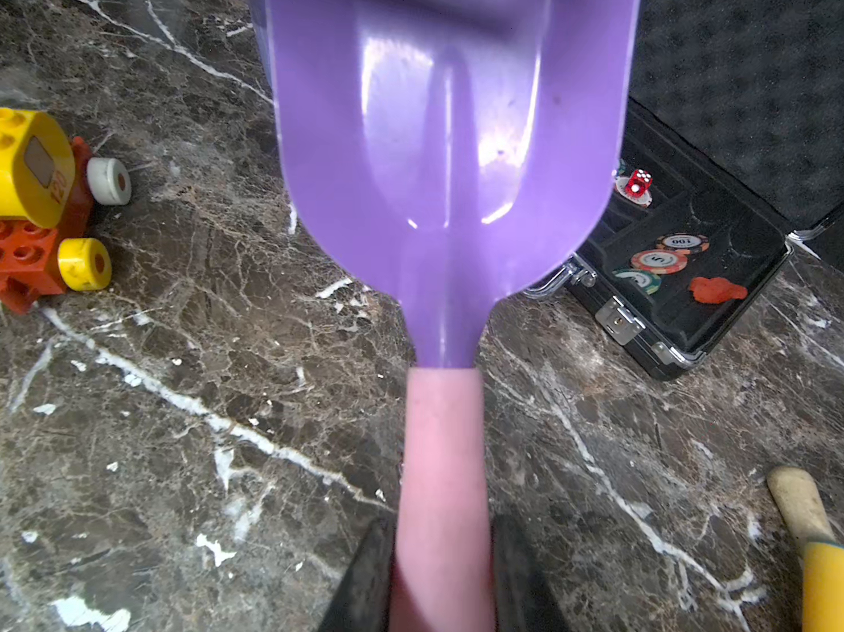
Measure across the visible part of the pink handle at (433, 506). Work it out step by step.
Physical size ≈ 1.7 cm
Opposite edges: (399, 506), (487, 506)
Size in pixels = 487 - 399 = 88 px
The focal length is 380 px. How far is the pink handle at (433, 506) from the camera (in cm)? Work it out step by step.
Depth = focal length · physical size / size in pixels = 380 · 1.7 / 88 = 7.3 cm
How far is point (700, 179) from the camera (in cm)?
36.6
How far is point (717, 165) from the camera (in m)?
0.378
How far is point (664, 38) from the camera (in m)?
0.373
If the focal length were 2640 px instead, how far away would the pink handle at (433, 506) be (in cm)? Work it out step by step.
Depth = focal length · physical size / size in pixels = 2640 · 1.7 / 88 = 51.0 cm
